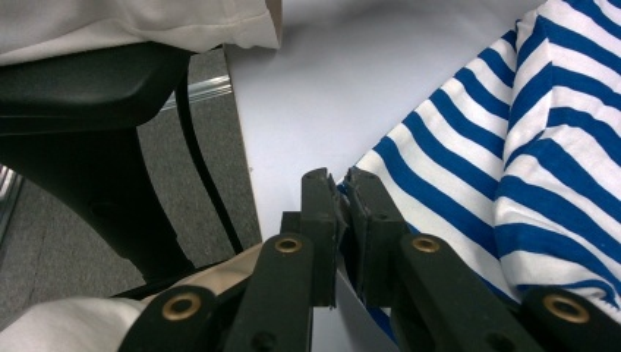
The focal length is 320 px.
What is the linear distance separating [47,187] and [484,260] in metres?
0.295

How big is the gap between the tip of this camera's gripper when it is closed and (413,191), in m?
0.035

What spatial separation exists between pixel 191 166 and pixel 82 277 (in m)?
0.424

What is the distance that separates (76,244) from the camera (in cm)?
91.1

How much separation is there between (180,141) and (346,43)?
103.1cm

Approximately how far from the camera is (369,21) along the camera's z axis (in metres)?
0.194

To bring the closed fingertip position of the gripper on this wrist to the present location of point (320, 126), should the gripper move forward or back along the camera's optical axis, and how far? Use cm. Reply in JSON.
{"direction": "forward", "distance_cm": 4.1}

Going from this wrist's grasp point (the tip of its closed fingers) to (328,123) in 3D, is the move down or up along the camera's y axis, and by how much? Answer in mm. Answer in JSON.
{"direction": "up", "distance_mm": 31}

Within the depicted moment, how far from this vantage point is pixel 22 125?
151mm

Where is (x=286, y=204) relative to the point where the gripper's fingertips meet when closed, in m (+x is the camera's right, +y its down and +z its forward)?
(-0.019, 0.005, 0.019)

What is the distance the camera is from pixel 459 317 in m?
0.051

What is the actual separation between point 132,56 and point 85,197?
0.517 feet

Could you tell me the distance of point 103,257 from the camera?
88.0 cm

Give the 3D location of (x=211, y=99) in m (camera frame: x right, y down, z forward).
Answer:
(-0.363, -0.282, 1.174)

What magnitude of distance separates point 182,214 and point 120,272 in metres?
0.214

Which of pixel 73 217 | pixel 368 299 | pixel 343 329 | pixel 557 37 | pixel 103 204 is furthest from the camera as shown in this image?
pixel 73 217

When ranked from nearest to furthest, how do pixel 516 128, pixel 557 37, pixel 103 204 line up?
pixel 516 128 → pixel 557 37 → pixel 103 204

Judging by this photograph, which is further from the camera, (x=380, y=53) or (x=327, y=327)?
(x=380, y=53)

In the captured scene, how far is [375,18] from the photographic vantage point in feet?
0.641

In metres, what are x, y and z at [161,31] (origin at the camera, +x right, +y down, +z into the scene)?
(-0.073, -0.071, 0.155)

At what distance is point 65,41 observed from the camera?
0.152 m

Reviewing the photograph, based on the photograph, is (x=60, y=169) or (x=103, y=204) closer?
(x=60, y=169)

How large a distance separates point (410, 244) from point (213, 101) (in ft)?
3.913

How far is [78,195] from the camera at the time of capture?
25.3 cm

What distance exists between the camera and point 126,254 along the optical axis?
34.8 centimetres

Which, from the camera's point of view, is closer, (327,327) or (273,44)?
(327,327)

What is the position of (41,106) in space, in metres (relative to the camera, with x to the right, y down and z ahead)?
(-0.121, -0.031, 0.142)
